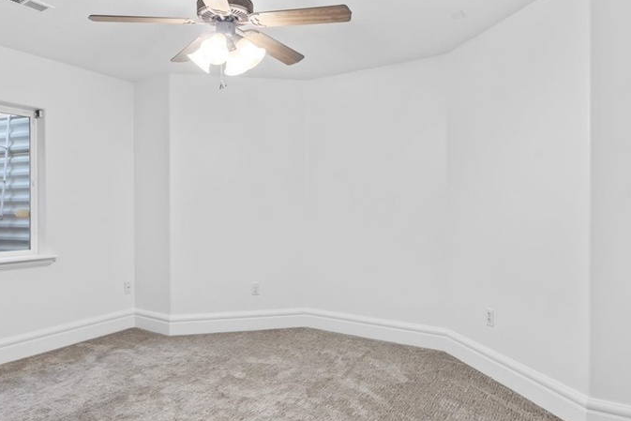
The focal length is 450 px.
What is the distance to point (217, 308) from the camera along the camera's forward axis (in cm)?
428

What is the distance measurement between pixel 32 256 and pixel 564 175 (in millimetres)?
3990

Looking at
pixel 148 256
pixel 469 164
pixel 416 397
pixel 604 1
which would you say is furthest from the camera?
pixel 148 256

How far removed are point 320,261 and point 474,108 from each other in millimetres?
1966

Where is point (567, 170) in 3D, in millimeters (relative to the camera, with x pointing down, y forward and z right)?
(-231, 2677, 1438)

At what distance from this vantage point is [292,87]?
14.5ft

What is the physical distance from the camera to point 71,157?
391cm

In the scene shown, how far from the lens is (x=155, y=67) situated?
398cm

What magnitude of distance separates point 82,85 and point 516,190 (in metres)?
3.72

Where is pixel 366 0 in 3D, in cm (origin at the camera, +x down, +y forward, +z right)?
(-128, 278, 30)

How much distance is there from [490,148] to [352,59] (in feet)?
4.51

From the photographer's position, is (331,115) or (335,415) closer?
(335,415)

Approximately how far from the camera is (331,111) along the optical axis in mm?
4338

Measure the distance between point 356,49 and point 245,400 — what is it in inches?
107

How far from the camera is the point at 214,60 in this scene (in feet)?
8.07

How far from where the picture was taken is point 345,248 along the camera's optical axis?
431 cm

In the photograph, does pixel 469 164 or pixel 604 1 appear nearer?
pixel 604 1

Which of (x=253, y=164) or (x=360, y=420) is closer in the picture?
(x=360, y=420)

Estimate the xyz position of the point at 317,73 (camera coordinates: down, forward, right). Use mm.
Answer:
(-1285, 4232, 9)

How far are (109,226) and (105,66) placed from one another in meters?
1.48

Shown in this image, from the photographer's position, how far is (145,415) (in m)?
2.57

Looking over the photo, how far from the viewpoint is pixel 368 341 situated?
407cm

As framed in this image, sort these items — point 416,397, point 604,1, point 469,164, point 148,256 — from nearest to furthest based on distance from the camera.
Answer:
point 604,1
point 416,397
point 469,164
point 148,256
